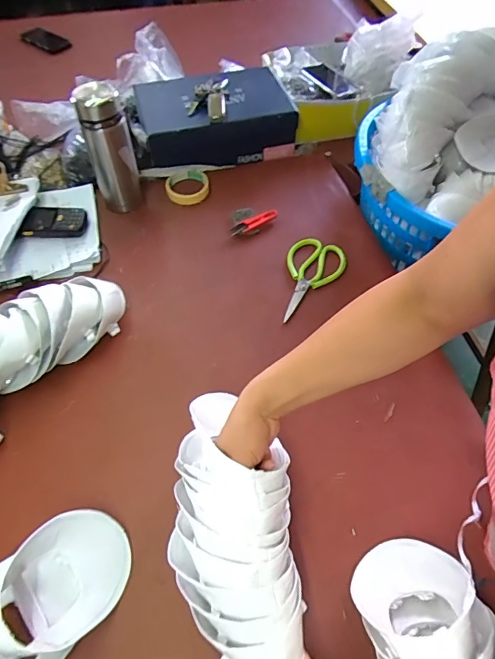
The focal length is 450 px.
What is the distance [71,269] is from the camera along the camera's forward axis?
2.624 feet

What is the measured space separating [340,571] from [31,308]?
54.0cm

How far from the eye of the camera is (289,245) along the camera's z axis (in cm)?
82.4

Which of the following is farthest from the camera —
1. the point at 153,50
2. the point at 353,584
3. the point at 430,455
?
the point at 153,50

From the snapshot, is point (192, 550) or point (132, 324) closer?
point (192, 550)

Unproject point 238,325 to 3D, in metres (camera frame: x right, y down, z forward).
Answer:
(-0.015, -0.007, 0.745)

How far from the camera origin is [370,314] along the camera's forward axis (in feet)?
1.531

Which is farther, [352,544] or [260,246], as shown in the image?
[260,246]

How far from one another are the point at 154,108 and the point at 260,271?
0.424 metres

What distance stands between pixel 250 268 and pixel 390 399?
0.326 meters

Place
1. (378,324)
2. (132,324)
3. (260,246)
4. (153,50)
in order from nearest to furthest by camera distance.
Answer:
(378,324)
(132,324)
(260,246)
(153,50)

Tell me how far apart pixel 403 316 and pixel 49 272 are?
2.032 ft

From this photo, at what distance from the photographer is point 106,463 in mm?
630

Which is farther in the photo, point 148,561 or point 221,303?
point 221,303

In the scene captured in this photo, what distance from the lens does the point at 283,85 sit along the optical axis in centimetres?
97.2

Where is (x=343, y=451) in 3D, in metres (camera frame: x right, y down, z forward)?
(0.133, 0.169, 0.616)

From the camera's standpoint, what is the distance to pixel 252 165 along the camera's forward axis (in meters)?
0.965

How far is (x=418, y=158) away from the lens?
732mm

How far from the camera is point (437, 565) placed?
496 mm

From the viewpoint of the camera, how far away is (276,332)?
0.735 m

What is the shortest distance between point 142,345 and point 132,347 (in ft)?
0.051

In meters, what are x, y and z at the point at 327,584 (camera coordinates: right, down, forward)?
(0.092, 0.295, 0.516)

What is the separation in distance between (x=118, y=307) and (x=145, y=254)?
14.9cm
